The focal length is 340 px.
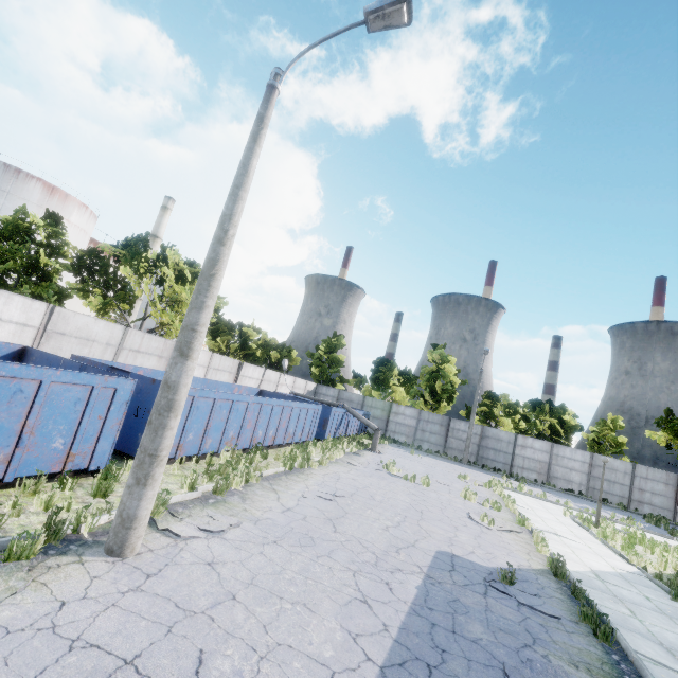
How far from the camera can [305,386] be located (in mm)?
34719

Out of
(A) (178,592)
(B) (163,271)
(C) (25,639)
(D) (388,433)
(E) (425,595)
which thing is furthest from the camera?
(D) (388,433)

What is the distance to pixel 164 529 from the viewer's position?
6172mm

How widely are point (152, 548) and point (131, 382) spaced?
3894 millimetres

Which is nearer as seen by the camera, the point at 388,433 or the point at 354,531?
the point at 354,531

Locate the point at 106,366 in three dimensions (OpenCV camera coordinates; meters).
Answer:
(-7.04, 0.82, 10.26)

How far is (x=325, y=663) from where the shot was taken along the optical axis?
412cm

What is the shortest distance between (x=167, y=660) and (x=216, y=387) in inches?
578

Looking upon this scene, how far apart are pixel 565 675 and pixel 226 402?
33.3 ft

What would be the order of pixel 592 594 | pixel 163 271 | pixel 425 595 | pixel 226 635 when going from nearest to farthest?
pixel 226 635, pixel 425 595, pixel 592 594, pixel 163 271

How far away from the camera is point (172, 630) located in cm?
402

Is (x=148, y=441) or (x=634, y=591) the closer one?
(x=148, y=441)

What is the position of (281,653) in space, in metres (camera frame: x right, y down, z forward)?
(-0.70, 3.80, 4.11)

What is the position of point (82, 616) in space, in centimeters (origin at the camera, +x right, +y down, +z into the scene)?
(-296, 319, 391)

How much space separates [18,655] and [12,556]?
5.50ft

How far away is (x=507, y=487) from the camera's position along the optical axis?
21688 millimetres

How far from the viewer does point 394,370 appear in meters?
41.2

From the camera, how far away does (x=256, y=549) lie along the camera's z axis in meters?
6.39

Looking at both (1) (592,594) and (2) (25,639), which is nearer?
(2) (25,639)

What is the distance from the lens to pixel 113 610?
4098 mm

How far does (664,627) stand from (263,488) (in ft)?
32.6

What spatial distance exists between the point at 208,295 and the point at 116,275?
1785 centimetres

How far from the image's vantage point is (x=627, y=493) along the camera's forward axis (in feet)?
90.2
